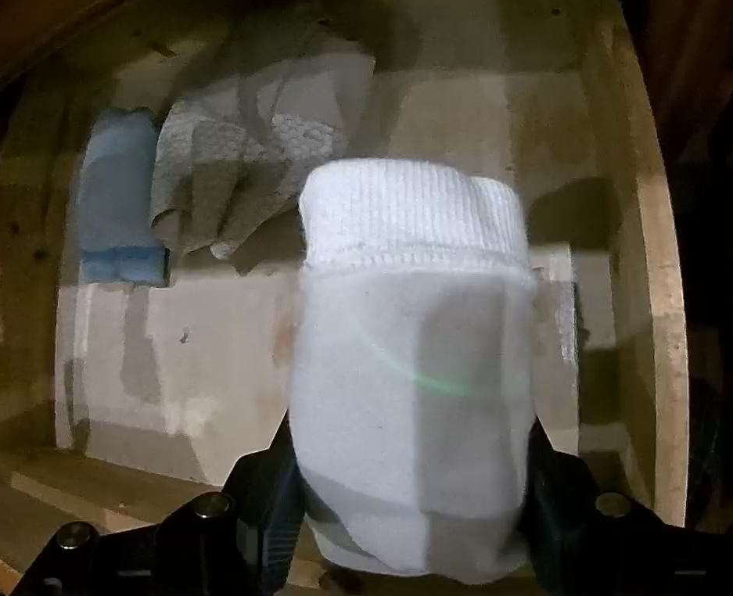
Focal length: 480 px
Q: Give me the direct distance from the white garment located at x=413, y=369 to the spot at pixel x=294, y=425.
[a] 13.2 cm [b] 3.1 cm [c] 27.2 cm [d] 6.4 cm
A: [b] 3.1 cm
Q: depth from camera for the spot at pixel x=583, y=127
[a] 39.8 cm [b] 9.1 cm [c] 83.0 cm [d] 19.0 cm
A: [d] 19.0 cm
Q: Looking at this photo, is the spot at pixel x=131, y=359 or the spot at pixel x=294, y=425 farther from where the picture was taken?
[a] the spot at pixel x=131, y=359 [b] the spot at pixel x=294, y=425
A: [a] the spot at pixel x=131, y=359
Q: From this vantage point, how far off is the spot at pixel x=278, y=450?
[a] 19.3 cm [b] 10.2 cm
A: [b] 10.2 cm
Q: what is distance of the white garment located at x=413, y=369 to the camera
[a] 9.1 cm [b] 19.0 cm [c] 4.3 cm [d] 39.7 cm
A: [a] 9.1 cm
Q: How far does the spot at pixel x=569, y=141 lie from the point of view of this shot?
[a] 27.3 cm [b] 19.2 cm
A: [b] 19.2 cm
